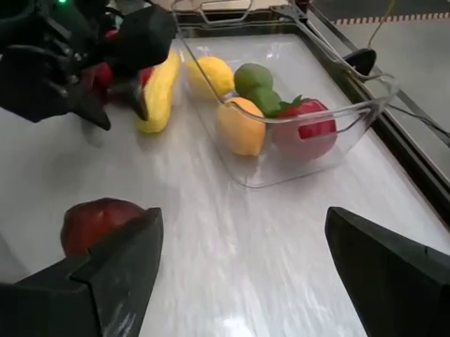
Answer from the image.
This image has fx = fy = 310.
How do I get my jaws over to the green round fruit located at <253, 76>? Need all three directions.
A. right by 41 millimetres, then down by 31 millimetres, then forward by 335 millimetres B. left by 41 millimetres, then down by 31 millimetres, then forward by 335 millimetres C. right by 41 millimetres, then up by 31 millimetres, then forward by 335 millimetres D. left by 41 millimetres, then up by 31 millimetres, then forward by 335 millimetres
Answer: C
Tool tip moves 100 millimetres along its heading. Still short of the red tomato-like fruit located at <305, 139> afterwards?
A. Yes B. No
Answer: A
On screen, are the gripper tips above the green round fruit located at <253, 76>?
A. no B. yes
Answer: A
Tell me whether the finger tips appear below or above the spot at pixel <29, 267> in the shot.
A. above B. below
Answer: A
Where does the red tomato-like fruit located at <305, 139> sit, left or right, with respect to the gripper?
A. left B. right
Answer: B
